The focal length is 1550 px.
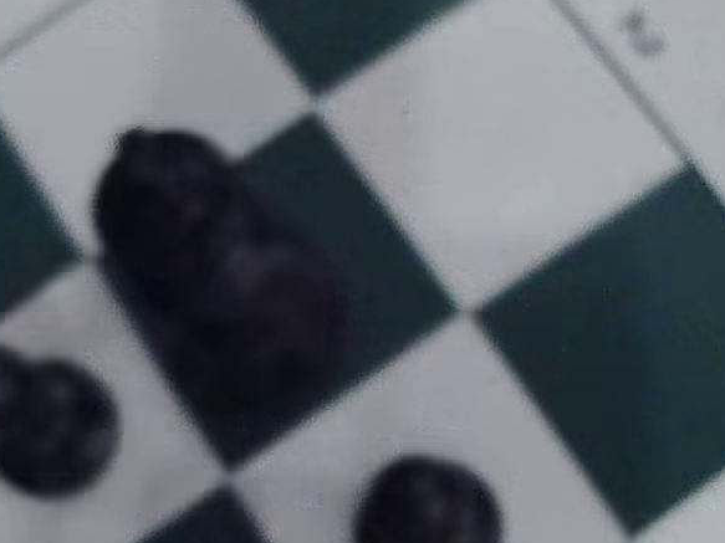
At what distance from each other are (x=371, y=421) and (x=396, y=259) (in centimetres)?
2.2

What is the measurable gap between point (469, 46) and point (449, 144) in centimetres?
1.5

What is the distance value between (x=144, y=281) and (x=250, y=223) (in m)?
0.013

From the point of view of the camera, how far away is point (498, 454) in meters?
0.196

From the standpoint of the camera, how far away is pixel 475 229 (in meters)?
0.206

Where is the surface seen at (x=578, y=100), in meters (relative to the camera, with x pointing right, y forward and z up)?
(0.030, 0.210, 0.024)

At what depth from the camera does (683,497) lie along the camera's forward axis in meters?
0.191

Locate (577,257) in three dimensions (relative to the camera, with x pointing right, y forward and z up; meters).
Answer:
(0.028, 0.203, 0.002)

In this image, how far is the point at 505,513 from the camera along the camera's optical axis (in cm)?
19.4

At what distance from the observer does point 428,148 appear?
0.210m

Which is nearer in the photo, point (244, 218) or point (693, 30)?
point (244, 218)

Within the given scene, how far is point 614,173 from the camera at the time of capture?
206 mm

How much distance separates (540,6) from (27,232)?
0.260 ft

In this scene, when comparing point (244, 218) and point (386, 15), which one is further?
point (386, 15)

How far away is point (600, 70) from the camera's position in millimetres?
211

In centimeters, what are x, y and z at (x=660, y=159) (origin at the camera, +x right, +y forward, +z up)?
(4.1, 20.5, 1.6)

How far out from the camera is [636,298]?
200mm

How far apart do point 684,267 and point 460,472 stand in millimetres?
47

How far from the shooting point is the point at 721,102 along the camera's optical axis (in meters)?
0.207

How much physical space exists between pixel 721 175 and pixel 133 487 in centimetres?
9.0

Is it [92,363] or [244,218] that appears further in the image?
[92,363]
